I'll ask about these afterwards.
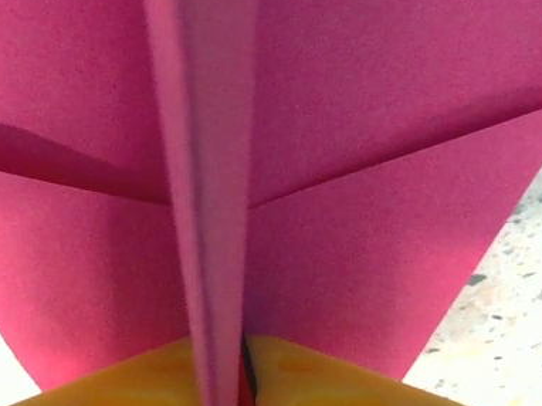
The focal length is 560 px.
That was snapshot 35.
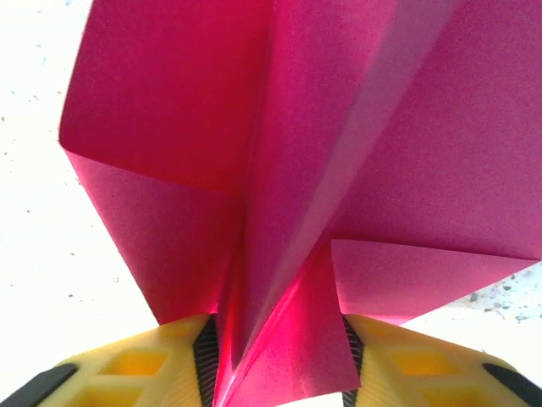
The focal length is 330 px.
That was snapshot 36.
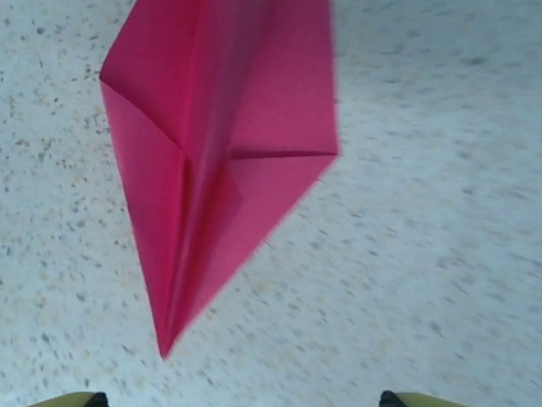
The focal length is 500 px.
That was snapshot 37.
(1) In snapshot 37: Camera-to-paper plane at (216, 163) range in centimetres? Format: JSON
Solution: {"answer_cm": 23.3}
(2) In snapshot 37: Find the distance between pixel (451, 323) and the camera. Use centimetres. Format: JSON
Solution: {"answer_cm": 24.9}
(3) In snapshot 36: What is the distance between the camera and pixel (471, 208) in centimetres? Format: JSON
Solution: {"answer_cm": 8.2}
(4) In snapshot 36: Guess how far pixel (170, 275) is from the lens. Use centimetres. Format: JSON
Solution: {"answer_cm": 7.7}
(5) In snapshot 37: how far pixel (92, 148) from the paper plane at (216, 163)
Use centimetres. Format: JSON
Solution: {"answer_cm": 5.8}
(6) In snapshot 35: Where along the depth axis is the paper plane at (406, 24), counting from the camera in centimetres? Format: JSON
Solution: {"answer_cm": 7.4}
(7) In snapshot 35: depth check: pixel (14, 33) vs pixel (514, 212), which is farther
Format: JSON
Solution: {"answer": "pixel (514, 212)"}
